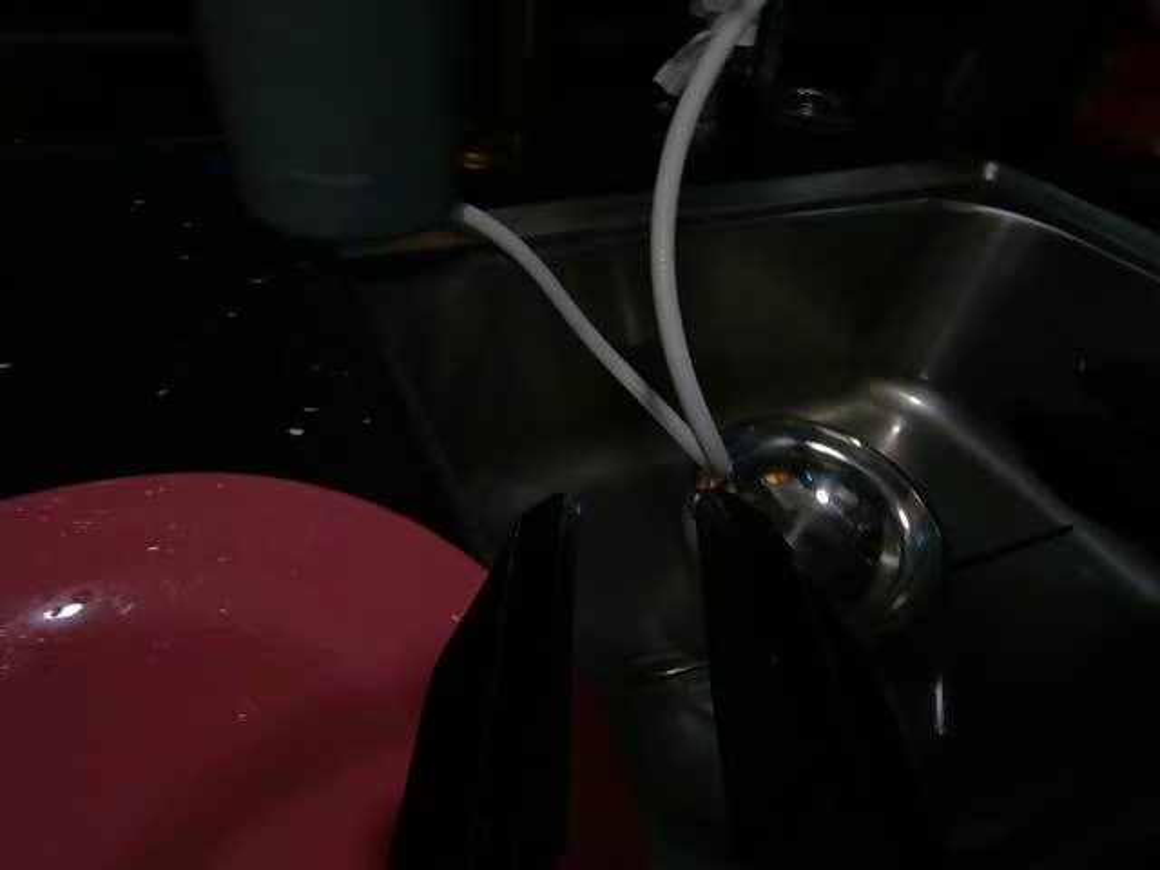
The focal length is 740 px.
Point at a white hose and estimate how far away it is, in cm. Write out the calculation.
Location: (468, 216)
Endpoints: (465, 205), (697, 441)
Size in the image = √((697 - 465)² + (441 - 205)²) = 331 px
Physical size ≈ 16.6 cm
Distance from the camera = focal length × physical size / size in the image = 740 × 16.6 / 331 = 37.1 cm
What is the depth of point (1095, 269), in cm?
51.5
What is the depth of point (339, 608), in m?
0.188
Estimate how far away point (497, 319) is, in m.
0.415
